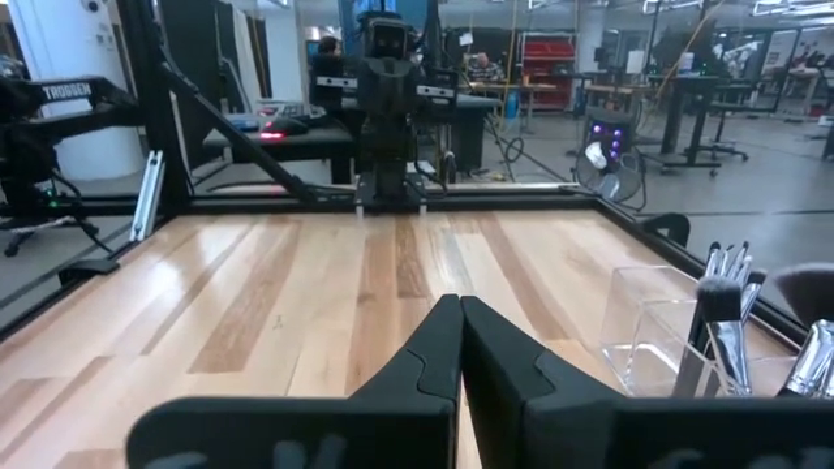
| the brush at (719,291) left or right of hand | right |
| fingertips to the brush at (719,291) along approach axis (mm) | 118 |
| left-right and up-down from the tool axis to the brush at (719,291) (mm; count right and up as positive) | 161, -58 |
